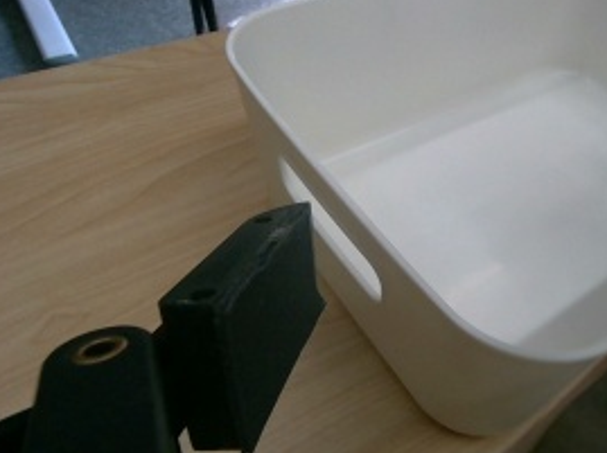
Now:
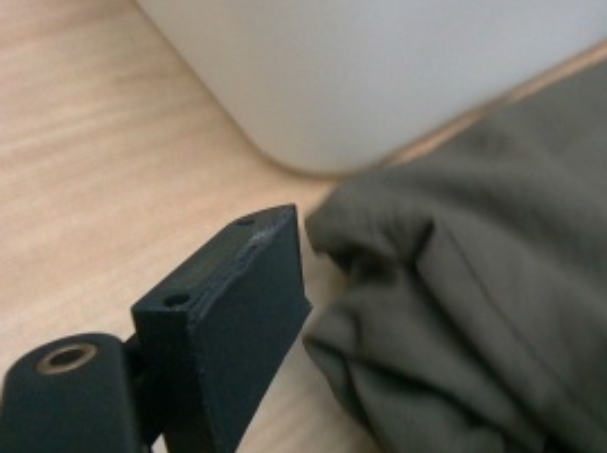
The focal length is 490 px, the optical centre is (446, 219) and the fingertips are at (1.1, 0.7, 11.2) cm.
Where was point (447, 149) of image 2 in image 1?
[596, 420]
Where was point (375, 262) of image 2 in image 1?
out of view
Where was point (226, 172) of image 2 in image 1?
[391, 426]
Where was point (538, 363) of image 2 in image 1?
out of view
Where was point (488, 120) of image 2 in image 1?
out of view
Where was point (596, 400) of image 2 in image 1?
out of view
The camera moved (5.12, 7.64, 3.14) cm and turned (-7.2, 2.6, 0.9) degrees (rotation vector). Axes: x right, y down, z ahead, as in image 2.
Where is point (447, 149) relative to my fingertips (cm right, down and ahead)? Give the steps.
Same point in image 1: (596, 420)
Lens distortion: small
Corrected for the turn = (596, 420) rotated by (7.2, -2.6, -0.9) degrees = (569, 347)
Shift in y = 347 - 149 = 198 px
Pixels from centre = 347 - 219 = 128 px
Depth = (focal length · move down - pixels from centre · move ahead) / shift = (490 · 7.64 - 128 · 3.14) / 198 = (3743.6 - 401.92) / 198 = 3341.68 / 198 = 16.9 cm
Right of the camera = (x - centre x) · depth / focal length = (447 - 446) · 16.9 / 490 = 0.0 cm
Down from the camera = (y - centre y) · depth / focal length = (149 - 219) · 16.9 / 490 = -2.4 cm
From the fingertips = (right, down, depth) - fingertips = (0.0, -2.4, 16.9) - (1.1, 0.7, 11.2) = (-1.1, -3.1, 5.7) cm
Between the fingers? no
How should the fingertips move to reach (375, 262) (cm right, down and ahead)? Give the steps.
Same point in image 1: out of view, so can't triangulate
Estimated depth ≈ 12.5 cm
Right of the camera = (x - centre x) · depth / focal length = (375 - 446) · 12.5 / 490 = -1.8 cm
Down from the camera = (y - centre y) · depth / focal length = (262 - 219) · 12.5 / 490 = 1.1 cm
From the fingertips = (right, down, depth) - fingertips = (-1.8, 1.1, 12.5) - (1.1, 0.7, 11.2) = (-2.9, 0.4, 1.3) cm
Between the fingers? maybe
